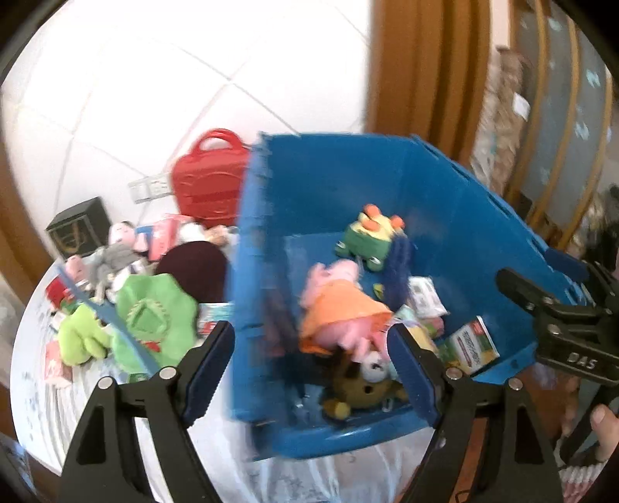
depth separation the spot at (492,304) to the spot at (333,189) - 279 millimeters
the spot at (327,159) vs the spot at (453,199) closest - The spot at (453,199)
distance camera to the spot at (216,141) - 596 millimeters
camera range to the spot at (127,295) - 374 millimeters
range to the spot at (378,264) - 536 millimeters
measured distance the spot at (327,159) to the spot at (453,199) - 301 millimeters
